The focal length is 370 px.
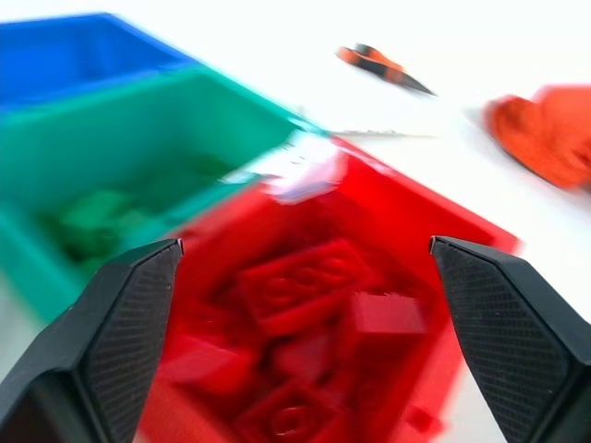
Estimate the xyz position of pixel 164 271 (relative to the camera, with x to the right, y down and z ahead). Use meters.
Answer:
(-0.030, 0.012, 0.086)

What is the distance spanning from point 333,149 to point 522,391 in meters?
0.160

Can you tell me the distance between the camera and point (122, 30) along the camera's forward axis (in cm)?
31.1

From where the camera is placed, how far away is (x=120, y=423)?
0.063 metres

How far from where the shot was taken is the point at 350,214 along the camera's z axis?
222 millimetres

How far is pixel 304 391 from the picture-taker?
15.4cm

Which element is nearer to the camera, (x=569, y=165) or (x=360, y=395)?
(x=360, y=395)

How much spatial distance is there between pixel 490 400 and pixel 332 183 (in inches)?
6.00

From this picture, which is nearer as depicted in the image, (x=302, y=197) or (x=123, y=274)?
(x=123, y=274)

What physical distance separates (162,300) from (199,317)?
8.0cm

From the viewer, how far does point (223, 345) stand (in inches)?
6.14

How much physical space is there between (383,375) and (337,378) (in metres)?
0.021

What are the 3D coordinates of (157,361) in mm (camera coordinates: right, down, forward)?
(-30, 32, 81)

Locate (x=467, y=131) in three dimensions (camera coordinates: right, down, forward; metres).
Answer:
(0.223, -0.112, 0.458)

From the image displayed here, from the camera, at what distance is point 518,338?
65 mm

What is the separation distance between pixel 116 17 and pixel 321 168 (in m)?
0.254

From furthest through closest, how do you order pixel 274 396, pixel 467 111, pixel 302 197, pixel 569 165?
pixel 467 111, pixel 569 165, pixel 302 197, pixel 274 396

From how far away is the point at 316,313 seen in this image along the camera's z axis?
174 mm

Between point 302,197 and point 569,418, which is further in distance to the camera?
point 302,197

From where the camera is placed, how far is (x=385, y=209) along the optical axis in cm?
21.6

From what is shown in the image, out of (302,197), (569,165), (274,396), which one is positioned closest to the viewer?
(274,396)

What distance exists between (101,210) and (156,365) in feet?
0.488

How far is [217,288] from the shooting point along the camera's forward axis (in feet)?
0.553
